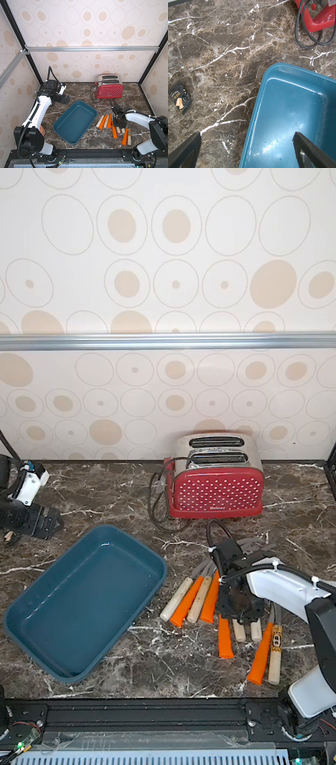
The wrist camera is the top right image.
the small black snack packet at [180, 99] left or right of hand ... left
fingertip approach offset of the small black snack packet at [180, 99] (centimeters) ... 15.5
